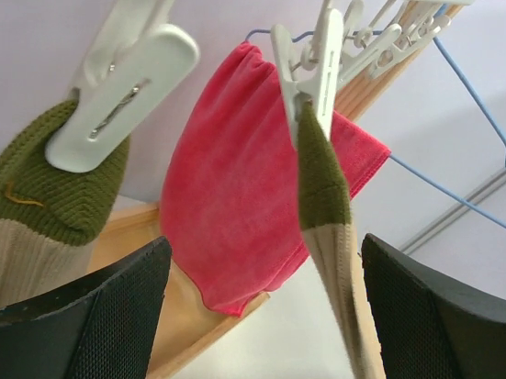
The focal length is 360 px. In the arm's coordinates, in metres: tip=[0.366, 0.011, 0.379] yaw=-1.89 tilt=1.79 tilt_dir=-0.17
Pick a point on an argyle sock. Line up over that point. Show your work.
Argyle sock: at (328, 228)
Going straight down, the gripper lands at: (263, 242)
Gap right in the picture ≈ 0.008 m
Gap up in the picture ≈ -0.015 m (measured in the arm's xy plane; from this camera angle, the point appears above the landing spot)
Picture right, in the arm's axes = (cos(yaw), sin(yaw)) = (cos(-1.89), sin(-1.89)) = (-0.314, -0.949)
Picture up, in the arm's axes = (-sin(yaw), cos(yaw)) = (0.949, -0.314)
Move = gap right × picture right + gap up × picture up = 0.008 × (-0.314, -0.949) + (-0.015) × (0.949, -0.314) = (-0.017, -0.003) m
Goal = tip + move = (0.366, 0.011) + (-0.017, -0.003) = (0.349, 0.008) m
Distance to move = √((-0.017)² + (-0.003)²) = 0.017 m
Lined up before the move (within 0.02 m)? 0.017 < 0.02, so yes
